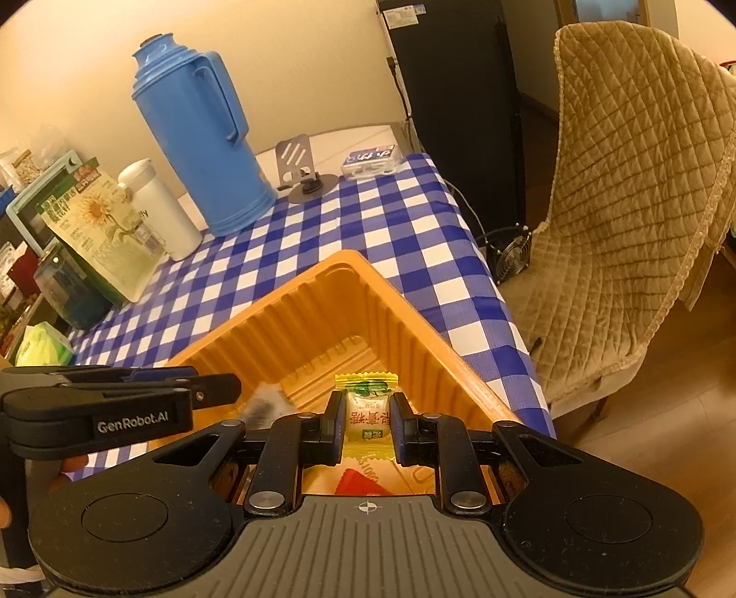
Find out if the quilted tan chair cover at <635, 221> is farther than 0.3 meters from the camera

yep

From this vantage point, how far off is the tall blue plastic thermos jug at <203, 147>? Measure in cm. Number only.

42.1

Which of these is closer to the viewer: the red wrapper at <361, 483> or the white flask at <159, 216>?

red wrapper

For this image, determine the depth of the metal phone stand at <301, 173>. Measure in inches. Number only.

18.8

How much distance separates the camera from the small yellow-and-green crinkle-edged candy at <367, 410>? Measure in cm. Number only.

13.3

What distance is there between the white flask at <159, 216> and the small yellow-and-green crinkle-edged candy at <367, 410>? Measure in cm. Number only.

50.8

